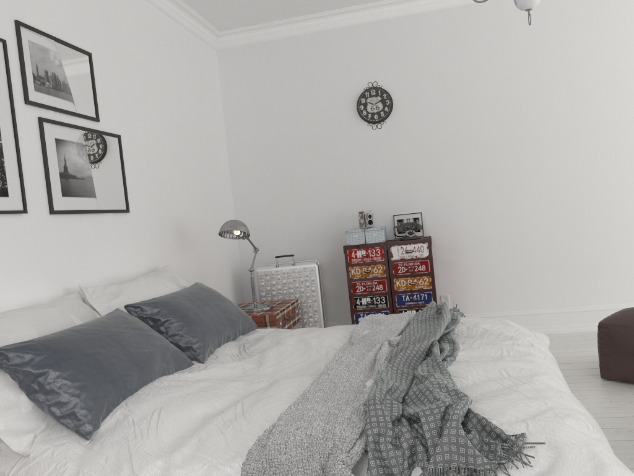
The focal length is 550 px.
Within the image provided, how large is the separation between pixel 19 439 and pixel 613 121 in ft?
15.4

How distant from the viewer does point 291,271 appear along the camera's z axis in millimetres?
4900

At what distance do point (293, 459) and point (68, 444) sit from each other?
80cm

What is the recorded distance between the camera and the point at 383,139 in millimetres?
4948

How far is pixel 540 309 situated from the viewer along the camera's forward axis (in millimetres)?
4748

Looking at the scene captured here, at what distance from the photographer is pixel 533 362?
2.27 metres

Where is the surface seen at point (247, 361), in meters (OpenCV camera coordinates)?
(-0.34, 0.61, 2.71)

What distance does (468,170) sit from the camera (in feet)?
15.8

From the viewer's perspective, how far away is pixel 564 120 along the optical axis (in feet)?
15.2

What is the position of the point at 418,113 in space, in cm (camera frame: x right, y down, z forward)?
(90, -111, 487)

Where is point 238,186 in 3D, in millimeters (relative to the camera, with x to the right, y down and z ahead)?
(-750, -489, 5260)

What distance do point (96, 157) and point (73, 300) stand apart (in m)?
0.97

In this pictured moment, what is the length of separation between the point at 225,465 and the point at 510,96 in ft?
13.4

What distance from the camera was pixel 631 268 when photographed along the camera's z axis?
4.58 meters

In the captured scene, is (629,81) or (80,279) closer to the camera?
(80,279)

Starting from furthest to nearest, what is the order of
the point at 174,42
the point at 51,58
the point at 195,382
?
the point at 174,42 → the point at 51,58 → the point at 195,382

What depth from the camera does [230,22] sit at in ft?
16.2

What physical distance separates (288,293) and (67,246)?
2339 mm

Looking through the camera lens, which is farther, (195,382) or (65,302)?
(65,302)

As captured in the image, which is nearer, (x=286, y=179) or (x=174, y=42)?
(x=174, y=42)

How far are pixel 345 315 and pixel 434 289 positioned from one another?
2.99ft

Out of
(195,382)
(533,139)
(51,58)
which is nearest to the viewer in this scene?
(195,382)

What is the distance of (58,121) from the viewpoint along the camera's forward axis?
2868mm
